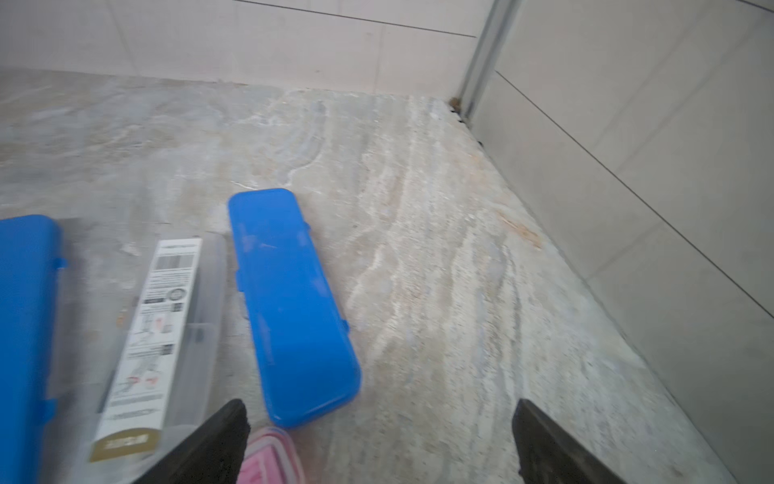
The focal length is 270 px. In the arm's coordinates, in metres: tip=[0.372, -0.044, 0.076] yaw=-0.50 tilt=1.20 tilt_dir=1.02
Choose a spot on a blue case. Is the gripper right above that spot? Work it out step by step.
Blue case: at (293, 305)
Going straight down, the gripper lands at: (358, 445)
Gap right in the picture ~ -0.046 m
Gap up in the picture ~ 0.063 m
Picture right, in the arm's axes = (cos(yaw), sin(yaw)) = (cos(-0.50), sin(-0.50)) = (0.878, -0.479)
Picture up, in the arm's axes = (-sin(yaw), cos(yaw)) = (0.479, 0.878)
Move = gap right * picture right + gap up * picture up = -0.046 * (0.878, -0.479) + 0.063 * (0.479, 0.878) = (-0.010, 0.077) m
Goal = tip + move = (0.372, -0.044) + (-0.010, 0.077) = (0.362, 0.033) m
Length of the move = sqrt((-0.010)**2 + 0.077**2) = 0.078 m
Lined up (within 0.02 m)? 0.078 >= 0.02, so no
